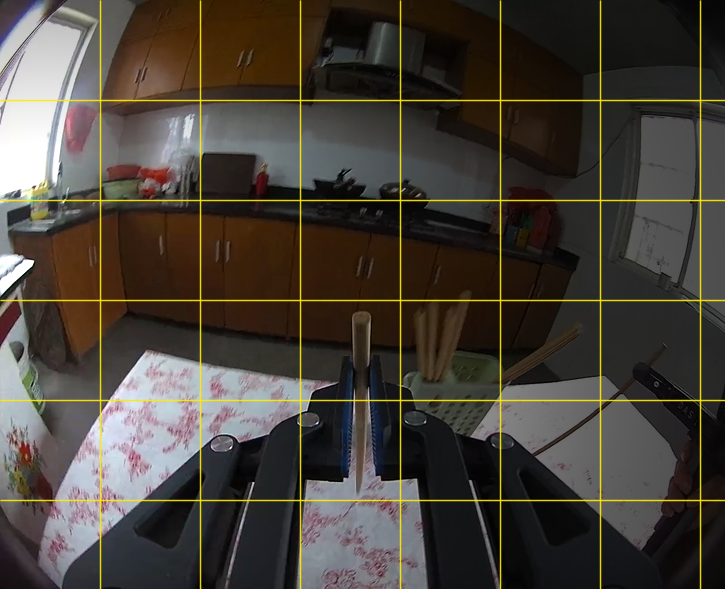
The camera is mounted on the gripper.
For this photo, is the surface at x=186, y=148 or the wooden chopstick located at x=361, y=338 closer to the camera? wooden chopstick located at x=361, y=338
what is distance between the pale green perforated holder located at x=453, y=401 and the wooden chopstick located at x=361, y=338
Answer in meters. 0.27
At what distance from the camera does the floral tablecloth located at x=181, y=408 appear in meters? 0.33
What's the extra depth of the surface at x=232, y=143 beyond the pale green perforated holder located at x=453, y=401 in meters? 1.27
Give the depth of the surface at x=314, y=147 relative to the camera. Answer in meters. 1.68
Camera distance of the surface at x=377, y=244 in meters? 1.42
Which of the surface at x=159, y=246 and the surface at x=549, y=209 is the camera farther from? surface at x=549, y=209
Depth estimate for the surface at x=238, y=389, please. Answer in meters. 0.40
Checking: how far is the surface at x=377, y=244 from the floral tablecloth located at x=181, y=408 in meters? 1.22
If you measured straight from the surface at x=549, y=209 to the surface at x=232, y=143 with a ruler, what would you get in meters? 2.38
